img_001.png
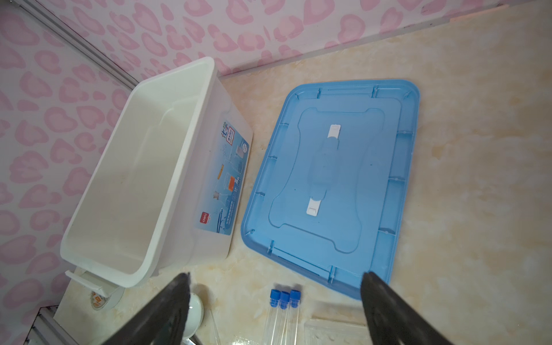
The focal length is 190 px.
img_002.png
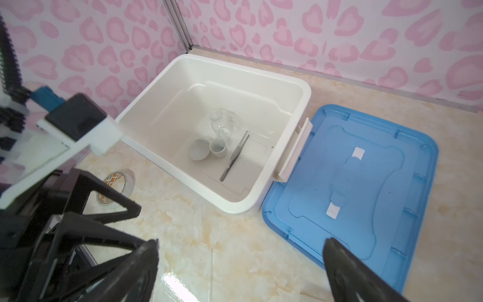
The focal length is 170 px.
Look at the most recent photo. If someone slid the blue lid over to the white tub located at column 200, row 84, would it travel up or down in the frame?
up

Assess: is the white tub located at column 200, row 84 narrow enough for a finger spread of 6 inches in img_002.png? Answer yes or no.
no

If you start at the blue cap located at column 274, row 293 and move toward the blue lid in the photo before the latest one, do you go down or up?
up

